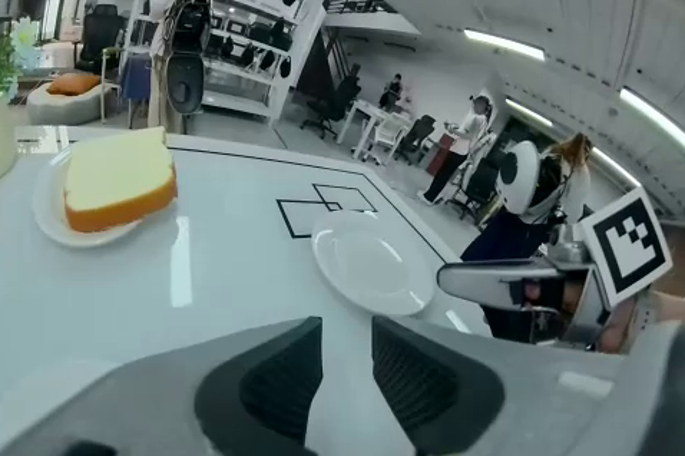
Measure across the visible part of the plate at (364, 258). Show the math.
Physical size ≈ 15.0 cm
Edge pixels: (317, 222), (426, 304)
Apparent size = sqrt((426 - 317)^2 + (304 - 222)^2) = 136 px
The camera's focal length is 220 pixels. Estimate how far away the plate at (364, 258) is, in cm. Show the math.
Depth = focal length * physical size / apparent size = 220 * 15.0 / 136 = 24.3 cm
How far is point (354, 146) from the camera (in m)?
3.761
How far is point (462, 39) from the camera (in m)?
3.310
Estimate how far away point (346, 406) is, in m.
0.112
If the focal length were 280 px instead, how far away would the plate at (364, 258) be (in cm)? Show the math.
Depth = focal length * physical size / apparent size = 280 * 15.0 / 136 = 30.9 cm
